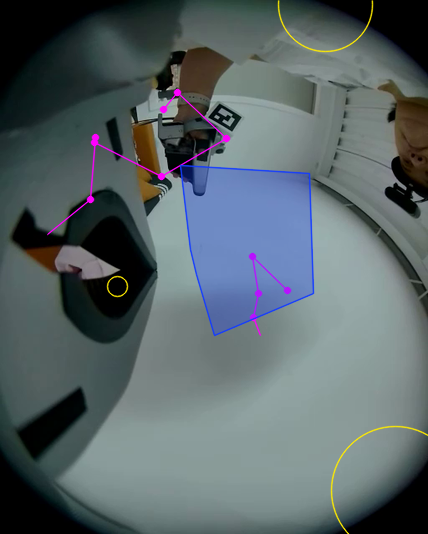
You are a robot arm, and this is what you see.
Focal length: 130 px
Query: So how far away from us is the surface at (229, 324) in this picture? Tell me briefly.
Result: The surface at (229, 324) sits 32.4 cm from the camera.
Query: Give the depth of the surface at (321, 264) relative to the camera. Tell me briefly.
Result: The scene depth at the surface at (321, 264) is 46.8 cm.
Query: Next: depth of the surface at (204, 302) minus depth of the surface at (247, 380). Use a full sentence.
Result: The difference in camera distance, the surface at (204, 302) minus the surface at (247, 380), is 12.9 cm.
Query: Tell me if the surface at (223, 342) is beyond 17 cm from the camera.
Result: yes
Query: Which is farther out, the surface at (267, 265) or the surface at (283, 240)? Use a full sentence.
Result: Between the surface at (267, 265) and the surface at (283, 240), the object deeper in the scene is the surface at (283, 240).
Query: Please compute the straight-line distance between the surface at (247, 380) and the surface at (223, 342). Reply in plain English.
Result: Straight-line distance, the surface at (247, 380) to the surface at (223, 342): 11.0 cm.
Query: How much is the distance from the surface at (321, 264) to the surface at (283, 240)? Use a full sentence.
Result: A straight line from the surface at (321, 264) to the surface at (283, 240) would be 21.1 cm long.
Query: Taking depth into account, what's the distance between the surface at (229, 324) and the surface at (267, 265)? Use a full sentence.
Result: The actual distance between the surface at (229, 324) and the surface at (267, 265) is close to 26.7 cm.
